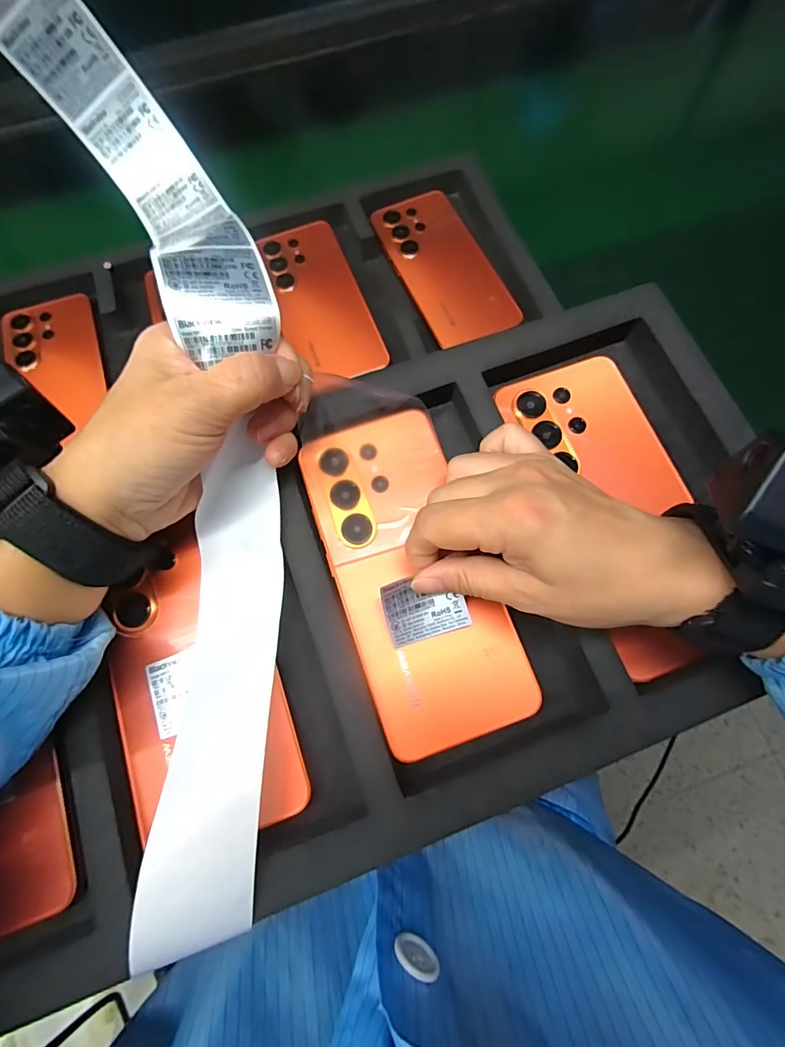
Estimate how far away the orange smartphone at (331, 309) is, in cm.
38.8
